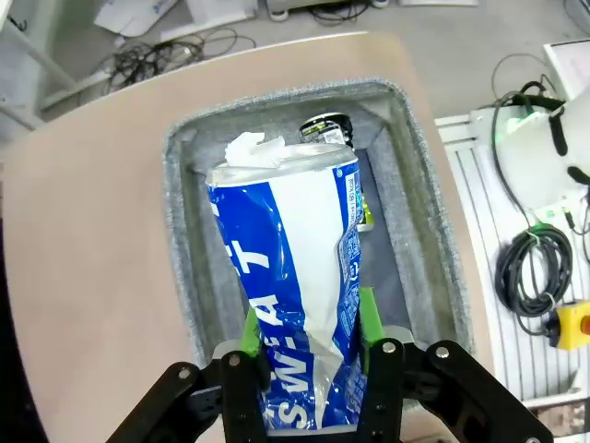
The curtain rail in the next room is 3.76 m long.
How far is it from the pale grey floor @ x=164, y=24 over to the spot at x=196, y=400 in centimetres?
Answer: Looks like 176.5 cm.
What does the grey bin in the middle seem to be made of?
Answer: It seems to be made of a felt-like fabric.
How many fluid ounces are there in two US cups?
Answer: 16 fluid ounces
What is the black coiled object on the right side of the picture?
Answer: It is a coiled black cable.
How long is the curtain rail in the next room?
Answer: The curtain rail is 3.76 m long.
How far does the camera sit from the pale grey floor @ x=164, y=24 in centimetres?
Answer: 136.1 cm or so.
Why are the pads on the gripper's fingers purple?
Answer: They aren't purple; they're green.
